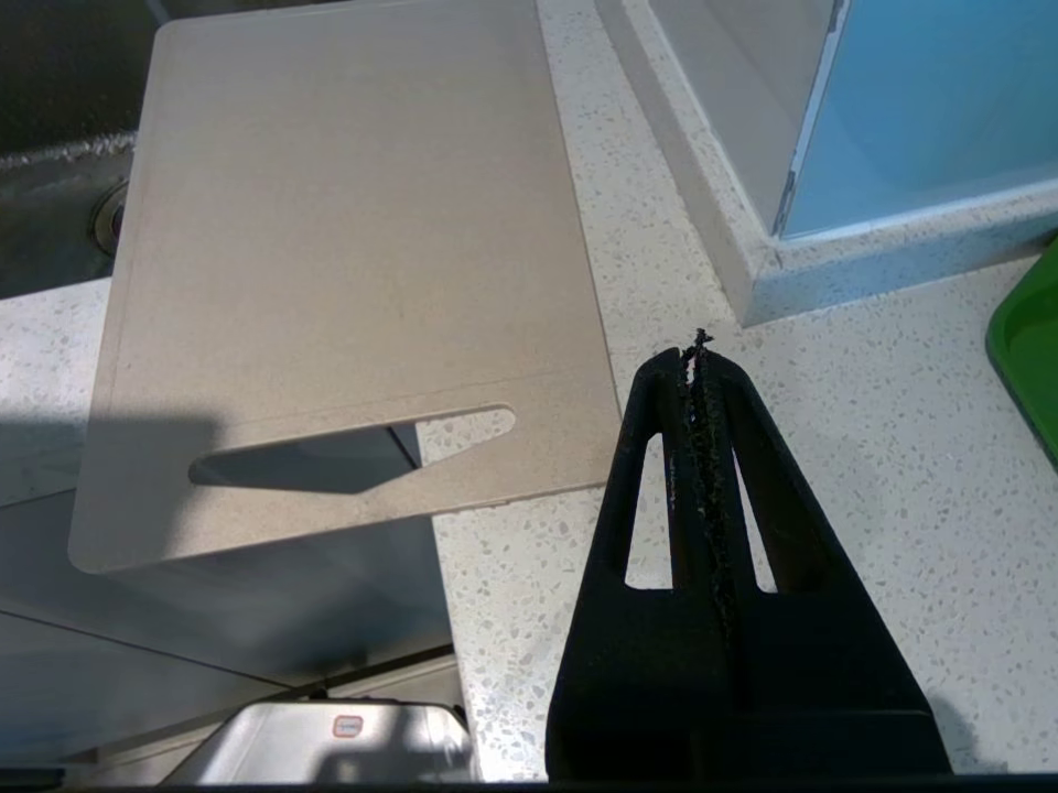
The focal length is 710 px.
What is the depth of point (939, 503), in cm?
32.2
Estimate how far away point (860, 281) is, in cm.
36.2
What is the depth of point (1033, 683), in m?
0.284
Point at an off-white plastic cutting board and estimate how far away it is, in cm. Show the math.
Pixel: (352, 290)
Edge pixels: (109, 302), (577, 220)
Size in the image = sqrt((577 - 109)**2 + (302 - 220)**2) = 475 px
True size ~ 26.6 cm
Depth = focal length * true size / size in the image = 710 * 26.6 / 475 = 39.8 cm
